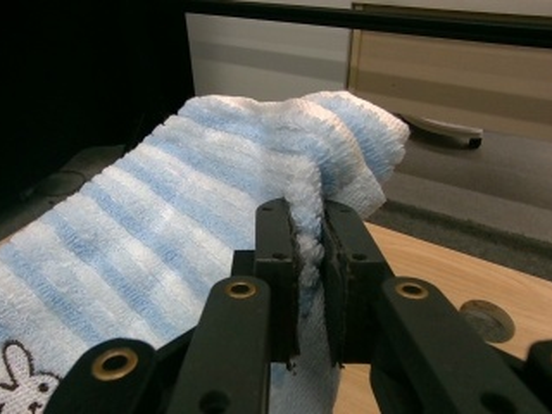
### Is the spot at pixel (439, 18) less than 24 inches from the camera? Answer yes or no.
No.

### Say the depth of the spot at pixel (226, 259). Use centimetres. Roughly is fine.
~12 centimetres.

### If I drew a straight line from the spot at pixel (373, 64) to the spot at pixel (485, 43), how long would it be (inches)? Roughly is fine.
~13 inches.

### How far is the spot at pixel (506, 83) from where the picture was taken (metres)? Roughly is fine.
~1.12 metres.

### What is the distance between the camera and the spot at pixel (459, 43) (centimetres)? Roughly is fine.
~113 centimetres.

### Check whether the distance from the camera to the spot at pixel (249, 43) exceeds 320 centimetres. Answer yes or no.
No.

